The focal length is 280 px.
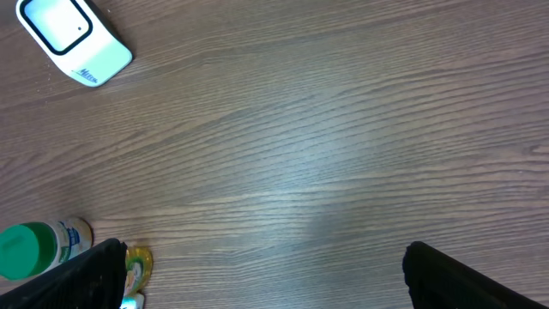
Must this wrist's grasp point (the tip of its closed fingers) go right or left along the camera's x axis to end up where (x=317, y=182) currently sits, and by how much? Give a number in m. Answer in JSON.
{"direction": "right", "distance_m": 0.061}

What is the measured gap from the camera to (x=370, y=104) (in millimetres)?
372

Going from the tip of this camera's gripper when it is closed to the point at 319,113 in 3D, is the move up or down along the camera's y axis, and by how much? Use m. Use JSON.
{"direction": "up", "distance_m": 0.089}

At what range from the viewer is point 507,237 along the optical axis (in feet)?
1.067

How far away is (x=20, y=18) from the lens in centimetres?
37.9

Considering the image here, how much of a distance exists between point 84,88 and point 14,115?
138 millimetres

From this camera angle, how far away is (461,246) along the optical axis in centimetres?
33.2

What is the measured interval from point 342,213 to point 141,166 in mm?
299

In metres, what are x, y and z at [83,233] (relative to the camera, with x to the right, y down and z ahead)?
(-0.272, 0.116, 0.398)

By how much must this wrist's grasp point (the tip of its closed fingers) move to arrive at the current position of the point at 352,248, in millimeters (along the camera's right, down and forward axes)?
(102, 86, 258)

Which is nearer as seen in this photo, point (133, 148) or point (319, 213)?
point (319, 213)

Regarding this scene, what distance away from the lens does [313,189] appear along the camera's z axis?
1.214ft

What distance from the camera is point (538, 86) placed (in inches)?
13.40

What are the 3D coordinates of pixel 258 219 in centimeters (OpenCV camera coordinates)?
(-1.8, 8.9, 37.7)

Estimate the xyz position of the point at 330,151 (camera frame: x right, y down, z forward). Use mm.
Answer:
(78, -2, 373)

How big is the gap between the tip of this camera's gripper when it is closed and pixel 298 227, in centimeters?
28.1

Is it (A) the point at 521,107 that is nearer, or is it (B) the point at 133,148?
(A) the point at 521,107

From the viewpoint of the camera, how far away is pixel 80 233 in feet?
1.292

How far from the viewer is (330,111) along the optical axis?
379mm

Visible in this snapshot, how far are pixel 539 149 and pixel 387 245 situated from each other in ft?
0.705

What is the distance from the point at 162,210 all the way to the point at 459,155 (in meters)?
0.405

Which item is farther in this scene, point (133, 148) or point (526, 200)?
point (133, 148)

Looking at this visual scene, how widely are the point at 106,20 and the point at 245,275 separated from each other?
0.433 meters

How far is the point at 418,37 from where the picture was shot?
37.2 cm

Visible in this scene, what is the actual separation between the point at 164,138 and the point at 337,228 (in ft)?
0.916
